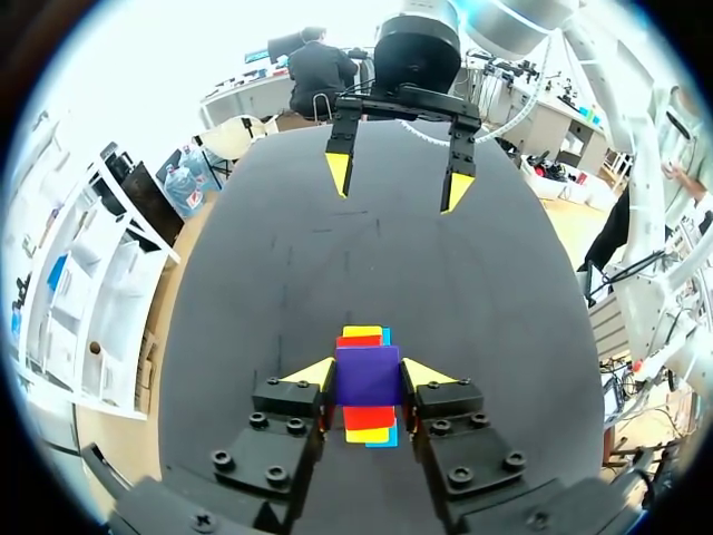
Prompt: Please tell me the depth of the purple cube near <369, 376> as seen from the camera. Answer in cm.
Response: Approximately 10.0 cm.

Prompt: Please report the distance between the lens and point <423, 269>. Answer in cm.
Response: 30.8 cm.

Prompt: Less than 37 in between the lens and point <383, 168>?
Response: yes

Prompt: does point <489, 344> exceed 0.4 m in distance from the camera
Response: no

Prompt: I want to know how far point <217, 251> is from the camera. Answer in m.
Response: 0.345 m or so.

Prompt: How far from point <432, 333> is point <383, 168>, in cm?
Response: Somewhere around 32.3 cm.

